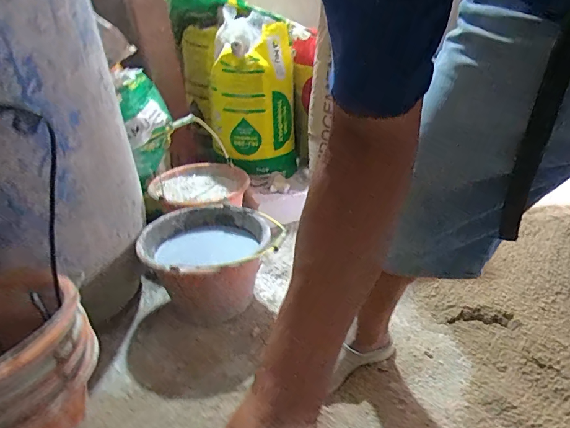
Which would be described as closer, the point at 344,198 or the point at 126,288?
the point at 344,198

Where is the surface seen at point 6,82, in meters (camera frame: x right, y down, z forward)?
(-0.407, -0.193, 0.586)

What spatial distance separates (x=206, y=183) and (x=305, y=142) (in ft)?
1.419

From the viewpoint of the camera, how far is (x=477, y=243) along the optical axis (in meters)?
0.541

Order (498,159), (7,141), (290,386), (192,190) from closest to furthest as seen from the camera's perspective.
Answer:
(290,386) < (498,159) < (7,141) < (192,190)

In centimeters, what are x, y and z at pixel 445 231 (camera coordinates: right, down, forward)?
(23.2, 2.5, 52.9)

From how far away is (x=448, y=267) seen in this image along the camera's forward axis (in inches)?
22.23

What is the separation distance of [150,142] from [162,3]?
18.25 inches

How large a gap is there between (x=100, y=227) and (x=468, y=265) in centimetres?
69.3

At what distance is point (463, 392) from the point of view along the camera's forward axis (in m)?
0.709

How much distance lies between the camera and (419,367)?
769mm

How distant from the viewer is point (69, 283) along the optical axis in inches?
24.04

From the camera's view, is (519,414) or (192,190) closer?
(519,414)

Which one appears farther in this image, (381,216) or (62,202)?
(62,202)

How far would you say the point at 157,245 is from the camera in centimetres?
94.4

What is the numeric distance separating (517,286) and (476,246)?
1.165ft

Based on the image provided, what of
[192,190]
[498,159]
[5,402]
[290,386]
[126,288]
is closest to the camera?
[290,386]

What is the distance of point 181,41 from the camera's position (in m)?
1.369

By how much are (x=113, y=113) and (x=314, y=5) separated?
1320mm

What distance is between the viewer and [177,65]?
1.365 meters

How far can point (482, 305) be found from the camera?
81.1 cm

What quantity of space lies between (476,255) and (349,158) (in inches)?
13.68

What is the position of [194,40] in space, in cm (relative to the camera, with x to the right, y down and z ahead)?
(-33.7, -65.2, 144.8)
